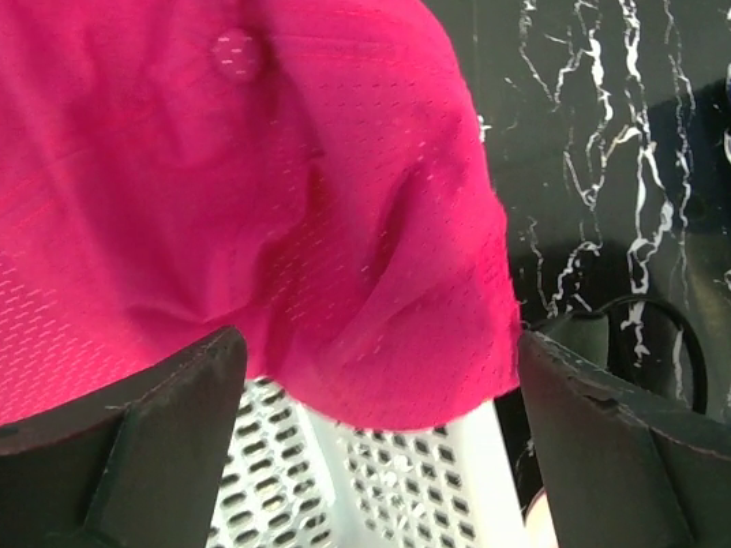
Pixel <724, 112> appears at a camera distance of 15.1 inches.
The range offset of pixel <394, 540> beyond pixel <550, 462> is 4.8 inches.
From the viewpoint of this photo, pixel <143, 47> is 6.5 inches away.
